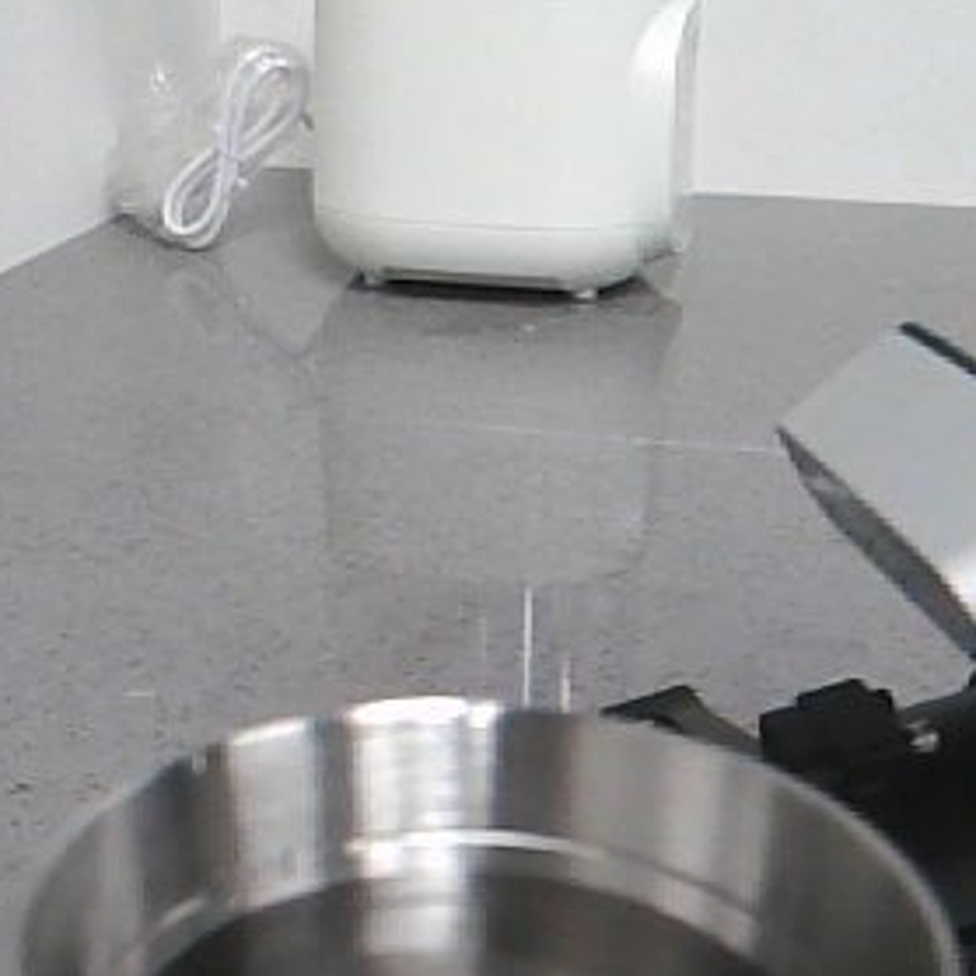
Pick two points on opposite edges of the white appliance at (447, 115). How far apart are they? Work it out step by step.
Real size ≈ 20.4 cm
Edges: (316, 115), (690, 115)
Apparent size = 690 - 316 = 374 px
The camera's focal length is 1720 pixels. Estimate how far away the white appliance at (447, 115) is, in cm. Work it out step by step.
Depth = focal length × real size / apparent size = 1720 × 20.4 / 374 = 93.8 cm
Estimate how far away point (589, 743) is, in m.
0.105
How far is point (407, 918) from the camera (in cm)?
10.8
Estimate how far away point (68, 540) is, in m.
0.625
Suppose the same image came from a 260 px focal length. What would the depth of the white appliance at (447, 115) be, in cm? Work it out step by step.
Depth = focal length × real size / apparent size = 260 × 20.4 / 374 = 14.2 cm
